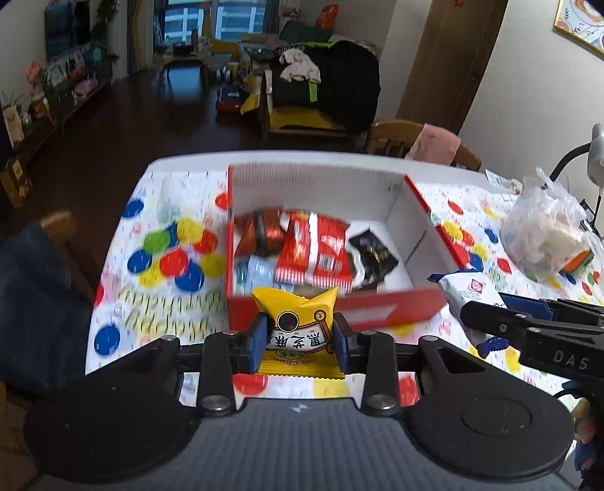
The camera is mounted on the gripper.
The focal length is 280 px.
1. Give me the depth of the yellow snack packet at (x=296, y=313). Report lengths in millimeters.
143 millimeters
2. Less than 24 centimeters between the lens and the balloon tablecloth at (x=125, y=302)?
no
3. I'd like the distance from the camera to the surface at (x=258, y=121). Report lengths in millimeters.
2173 millimeters
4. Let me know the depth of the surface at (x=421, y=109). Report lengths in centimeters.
215.9 centimeters
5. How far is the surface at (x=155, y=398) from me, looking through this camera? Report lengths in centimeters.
5.6 centimeters
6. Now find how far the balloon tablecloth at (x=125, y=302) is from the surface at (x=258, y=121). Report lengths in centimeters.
218.4 centimeters
